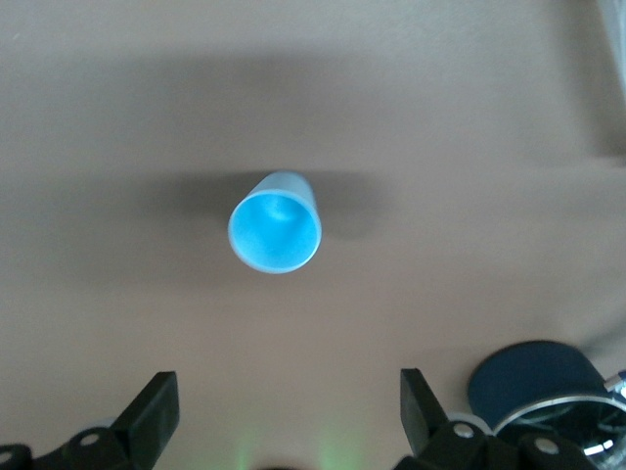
Is the camera closer to the point at column 286, row 312 than to the sky-blue cup at pixel column 275, row 236? Return a boolean.
False
Is it more than 0.4 metres from the camera to the point at column 35, row 420? Return a boolean.
True
Identify whichever of the point at column 380, row 44 and the point at column 448, row 278 lies farther from the camera. Reply in plain English.
The point at column 448, row 278 is further away.
Quick one: the point at column 426, row 364 or the point at column 67, row 437, which is farther out from the camera? Reply in plain English.
That's the point at column 67, row 437.
How far do you reckon the sky-blue cup at pixel column 275, row 236 is from the point at column 67, row 437 in m? Reply in plain English.
Best guess: 0.523 metres.
